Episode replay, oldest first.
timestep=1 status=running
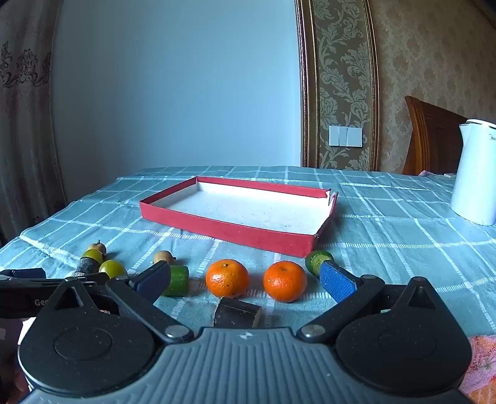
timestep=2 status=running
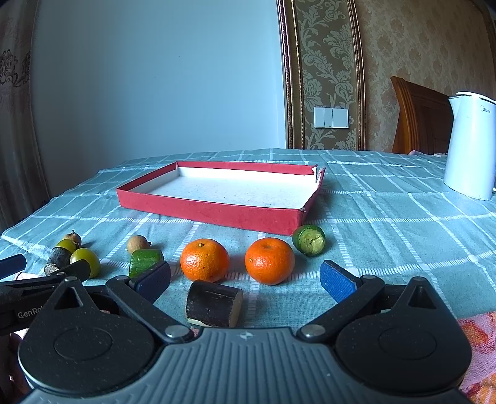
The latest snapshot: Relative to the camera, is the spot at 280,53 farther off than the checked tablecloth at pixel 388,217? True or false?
True.

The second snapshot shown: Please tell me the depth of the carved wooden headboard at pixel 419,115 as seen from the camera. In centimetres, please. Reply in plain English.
Close to 90.7 centimeters.

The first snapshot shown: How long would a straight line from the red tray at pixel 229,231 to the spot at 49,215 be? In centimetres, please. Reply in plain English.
Close to 113.0 centimeters.

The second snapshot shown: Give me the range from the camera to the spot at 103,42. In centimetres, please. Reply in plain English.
Roughly 70.5 centimeters from the viewpoint.

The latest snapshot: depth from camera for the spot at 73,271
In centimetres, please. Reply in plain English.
Around 13.5 centimeters.

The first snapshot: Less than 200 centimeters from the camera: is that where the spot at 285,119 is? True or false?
True.

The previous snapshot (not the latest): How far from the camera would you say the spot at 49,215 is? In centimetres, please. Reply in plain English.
87.2 centimeters or so.

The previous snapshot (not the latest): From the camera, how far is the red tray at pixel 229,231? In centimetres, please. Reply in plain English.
Somewhere near 32.0 centimeters.

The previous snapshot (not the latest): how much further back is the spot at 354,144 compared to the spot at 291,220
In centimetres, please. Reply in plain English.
About 56.2 centimeters.

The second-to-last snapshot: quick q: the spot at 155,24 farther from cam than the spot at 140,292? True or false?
True.

